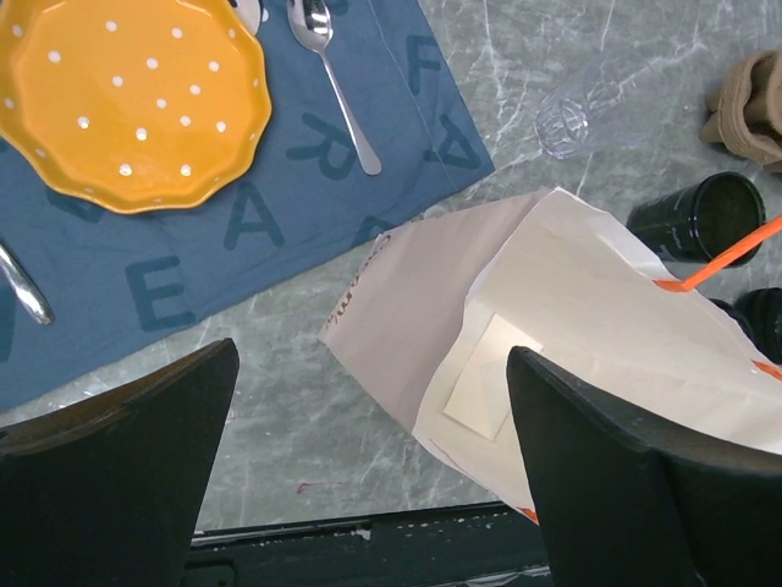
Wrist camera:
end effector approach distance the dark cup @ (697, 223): 245 millimeters
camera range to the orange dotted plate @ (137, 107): 372 millimeters
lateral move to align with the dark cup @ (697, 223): right: 280 millimeters
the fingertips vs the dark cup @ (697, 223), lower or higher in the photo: lower
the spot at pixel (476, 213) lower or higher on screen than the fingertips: higher
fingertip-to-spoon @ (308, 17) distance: 362 millimeters
